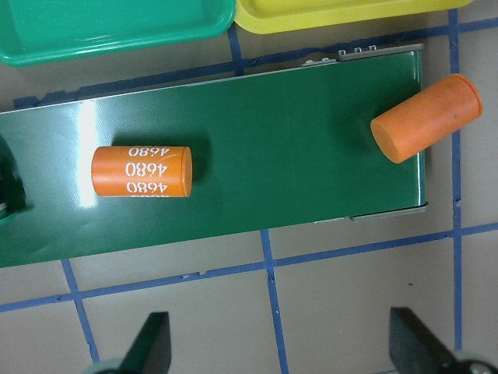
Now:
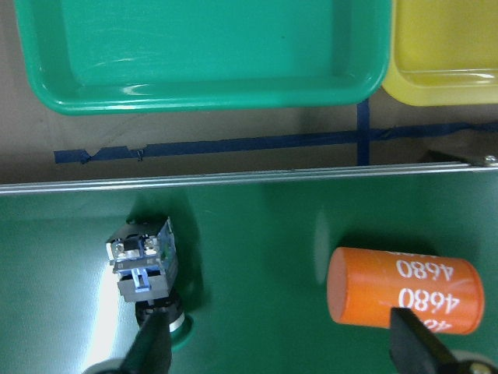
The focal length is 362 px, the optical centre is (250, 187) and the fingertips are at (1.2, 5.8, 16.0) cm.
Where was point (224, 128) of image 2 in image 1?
[133, 69]
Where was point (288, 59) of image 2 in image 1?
[170, 12]
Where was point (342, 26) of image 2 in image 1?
out of view
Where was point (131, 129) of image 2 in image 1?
[66, 78]
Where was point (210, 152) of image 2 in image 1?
[126, 88]
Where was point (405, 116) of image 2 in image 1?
[266, 47]
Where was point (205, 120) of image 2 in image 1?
[118, 63]
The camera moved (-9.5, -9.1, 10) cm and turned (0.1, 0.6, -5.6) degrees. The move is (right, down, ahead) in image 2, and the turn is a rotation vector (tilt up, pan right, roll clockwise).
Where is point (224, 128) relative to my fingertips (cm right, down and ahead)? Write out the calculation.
In image 1: (133, 69)
Lens distortion: small
Corrected for the turn = (133, 69) rotated by (-0.1, -0.6, 5.6) degrees = (141, 58)
Disparity in x = 141 - 224 = -83 px
Pixels from centre = 141 - 250 = -109 px
Depth = (focal length * move right - pixels from centre * move ahead) / disparity = (362 * (-9.5) - (-109) * 10) / (-83) = (-3439 - (-1090)) / (-83) = -2349 / (-83) = 28.3 cm
Right of the camera = (x - centre x) * depth / focal length = (224 - 250) * 28.3 / 362 = -2.0 cm
Down from the camera = (y - centre y) * depth / focal length = (128 - 187) * 28.3 / 362 = -4.6 cm
From the fingertips = (right, down, depth) - fingertips = (-2.0, -4.6, 28.3) - (1.2, 5.8, 16.0) = (-3.2, -10.4, 12.3) cm
Between the fingers? no
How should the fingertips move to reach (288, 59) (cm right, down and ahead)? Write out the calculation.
In image 1: (170, 12)
Lens distortion: small
Corrected for the turn = (170, 12) rotated by (-0.1, -0.6, 5.6) degrees = (184, 5)
Disparity in x = 184 - 288 = -104 px
Pixels from centre = 184 - 250 = -66 px
Depth = (focal length * move right - pixels from centre * move ahead) / disparity = (362 * (-9.5) - (-66) * 10) / (-104) = (-3439 - (-660)) / (-104) = -2779 / (-104) = 26.7 cm
Right of the camera = (x - centre x) * depth / focal length = (288 - 250) * 26.7 / 362 = 2.8 cm
Down from the camera = (y - centre y) * depth / focal length = (59 - 187) * 26.7 / 362 = -9.4 cm
From the fingertips = (right, down, depth) - fingertips = (2.8, -9.4, 26.7) - (1.2, 5.8, 16.0) = (1.6, -15.2, 10.7) cm
Between the fingers? no
